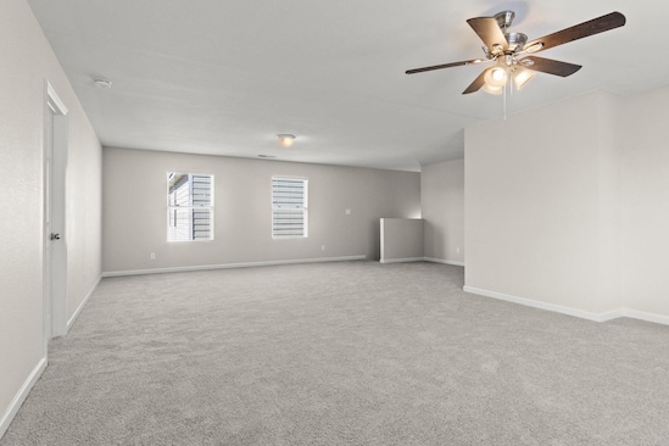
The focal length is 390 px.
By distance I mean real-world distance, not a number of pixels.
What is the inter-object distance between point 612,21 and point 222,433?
278cm

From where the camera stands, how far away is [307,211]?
8.87 meters

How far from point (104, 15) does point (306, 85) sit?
5.67 feet

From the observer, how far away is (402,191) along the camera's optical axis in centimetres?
1005

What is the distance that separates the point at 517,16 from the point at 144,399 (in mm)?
3211

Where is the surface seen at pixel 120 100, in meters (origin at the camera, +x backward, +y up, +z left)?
(-4.20, 1.31, 2.29)

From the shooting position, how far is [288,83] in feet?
12.0

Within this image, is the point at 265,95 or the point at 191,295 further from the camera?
the point at 191,295

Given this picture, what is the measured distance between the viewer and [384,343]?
3.21 meters

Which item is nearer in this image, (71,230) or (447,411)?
(447,411)

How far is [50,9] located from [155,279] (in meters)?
4.93

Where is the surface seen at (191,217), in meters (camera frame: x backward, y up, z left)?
(-7.81, 0.11, 2.82)

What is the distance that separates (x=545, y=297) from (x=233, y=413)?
144 inches

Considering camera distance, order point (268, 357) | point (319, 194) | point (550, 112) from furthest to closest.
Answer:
point (319, 194) > point (550, 112) > point (268, 357)

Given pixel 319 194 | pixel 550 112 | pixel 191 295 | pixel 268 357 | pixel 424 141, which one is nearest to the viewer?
pixel 268 357

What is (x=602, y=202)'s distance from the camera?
3829mm

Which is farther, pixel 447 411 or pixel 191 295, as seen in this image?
pixel 191 295

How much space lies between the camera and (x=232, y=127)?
5407 mm

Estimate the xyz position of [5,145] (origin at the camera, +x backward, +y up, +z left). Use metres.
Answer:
(-1.98, 0.39, 1.63)

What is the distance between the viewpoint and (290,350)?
3065 millimetres

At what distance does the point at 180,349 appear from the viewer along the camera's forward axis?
123 inches

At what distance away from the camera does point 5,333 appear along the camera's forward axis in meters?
2.00

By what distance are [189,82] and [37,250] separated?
1929mm
